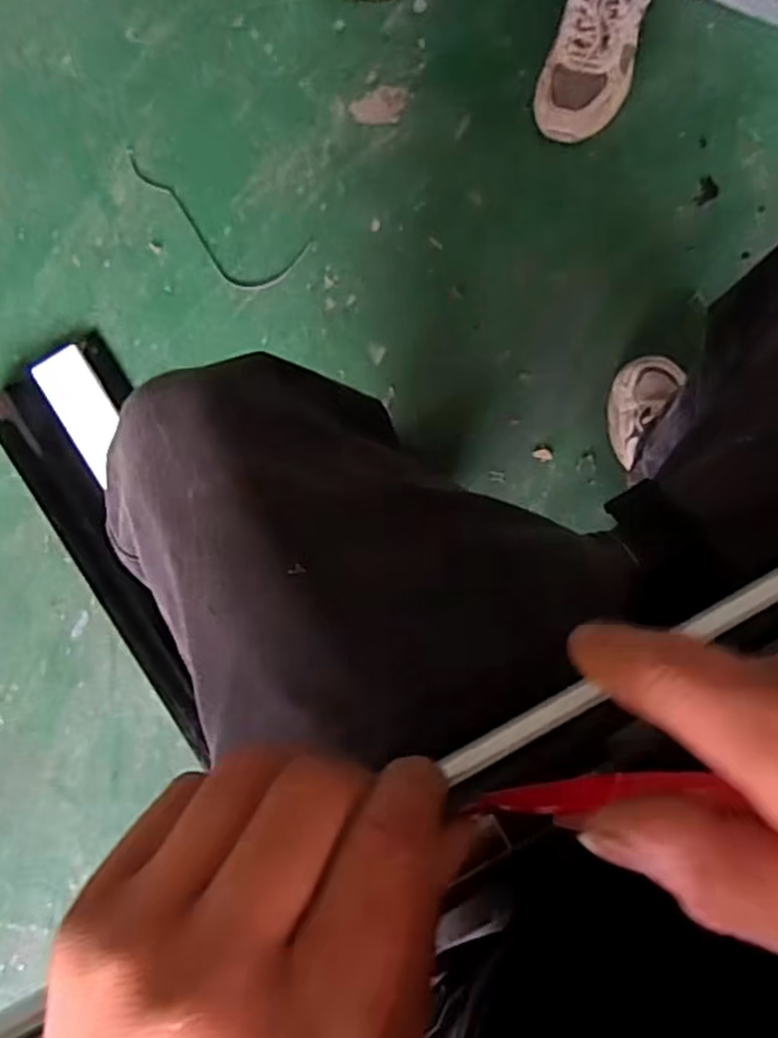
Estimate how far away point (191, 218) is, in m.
1.01
